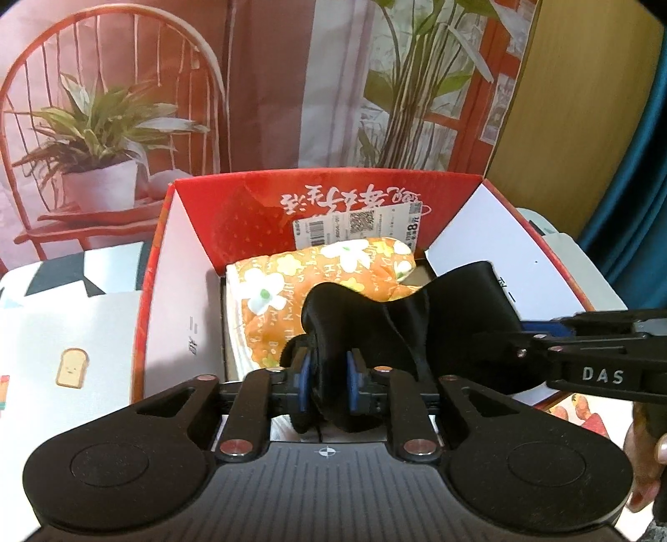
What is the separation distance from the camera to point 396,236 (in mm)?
307

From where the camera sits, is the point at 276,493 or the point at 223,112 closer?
the point at 276,493

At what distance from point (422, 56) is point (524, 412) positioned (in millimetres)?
475

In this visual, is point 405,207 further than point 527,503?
Yes

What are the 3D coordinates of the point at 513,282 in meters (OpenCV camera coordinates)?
(0.161, 0.005, 0.239)

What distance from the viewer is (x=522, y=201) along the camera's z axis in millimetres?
558

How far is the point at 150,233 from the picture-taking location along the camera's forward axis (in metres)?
0.46

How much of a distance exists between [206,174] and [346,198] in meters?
0.27

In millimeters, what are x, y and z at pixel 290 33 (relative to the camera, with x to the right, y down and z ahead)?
(-51, -310, 306)

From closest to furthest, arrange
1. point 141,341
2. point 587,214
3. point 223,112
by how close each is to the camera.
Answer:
point 141,341, point 223,112, point 587,214

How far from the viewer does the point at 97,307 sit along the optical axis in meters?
0.26

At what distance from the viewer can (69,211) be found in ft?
1.22

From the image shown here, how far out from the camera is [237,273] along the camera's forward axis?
8.48 inches

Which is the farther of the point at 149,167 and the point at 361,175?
the point at 149,167

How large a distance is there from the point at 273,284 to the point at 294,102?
0.30 m

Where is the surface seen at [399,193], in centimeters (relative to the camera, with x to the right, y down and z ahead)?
(6.4, -7.5, 27.2)

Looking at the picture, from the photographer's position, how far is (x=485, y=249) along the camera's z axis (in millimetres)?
270

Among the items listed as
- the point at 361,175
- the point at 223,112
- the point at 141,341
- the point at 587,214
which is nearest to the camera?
the point at 141,341

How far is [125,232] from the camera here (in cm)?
44.0

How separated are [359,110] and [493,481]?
1.556 feet

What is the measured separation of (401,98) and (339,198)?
0.28 meters

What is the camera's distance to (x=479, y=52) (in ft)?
1.18

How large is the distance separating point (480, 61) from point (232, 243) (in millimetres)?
472
